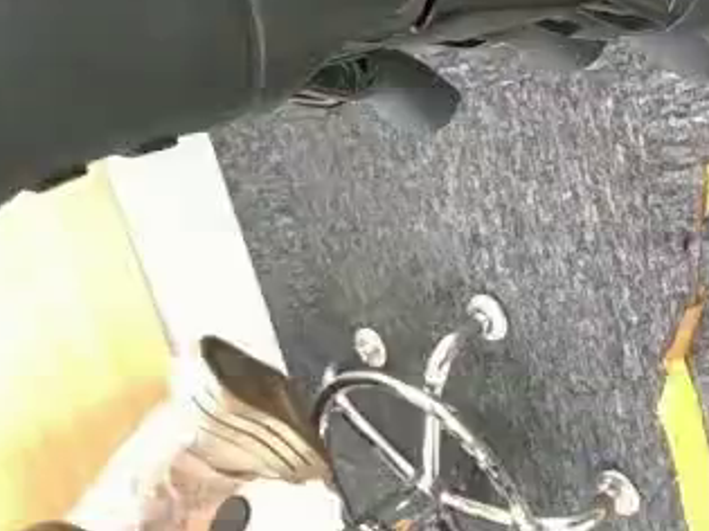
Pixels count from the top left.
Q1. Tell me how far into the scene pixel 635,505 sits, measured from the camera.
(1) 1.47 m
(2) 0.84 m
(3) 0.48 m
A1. (2)

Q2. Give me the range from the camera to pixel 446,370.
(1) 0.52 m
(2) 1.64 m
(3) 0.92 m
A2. (3)

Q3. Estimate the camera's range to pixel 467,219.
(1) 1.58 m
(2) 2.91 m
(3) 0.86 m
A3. (3)

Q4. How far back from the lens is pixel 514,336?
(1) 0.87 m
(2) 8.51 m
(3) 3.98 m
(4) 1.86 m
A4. (1)

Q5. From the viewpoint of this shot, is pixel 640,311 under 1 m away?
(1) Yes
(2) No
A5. (1)

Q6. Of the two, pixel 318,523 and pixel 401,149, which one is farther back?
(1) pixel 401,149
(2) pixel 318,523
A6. (2)

